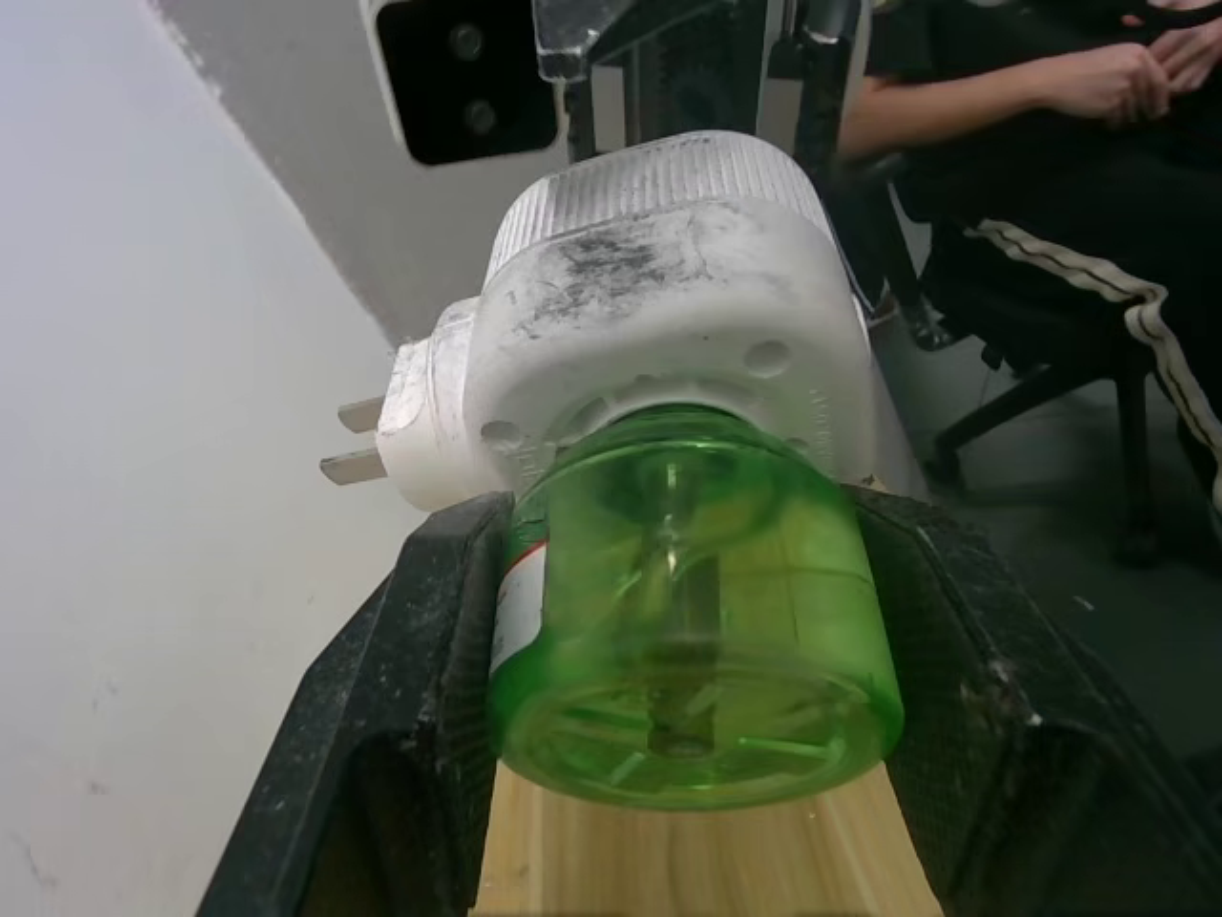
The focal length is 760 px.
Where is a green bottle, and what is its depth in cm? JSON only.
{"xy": [694, 660], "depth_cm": 6.3}
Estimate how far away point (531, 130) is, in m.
0.163
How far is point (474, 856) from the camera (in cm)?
7.1
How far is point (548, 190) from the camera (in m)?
0.109
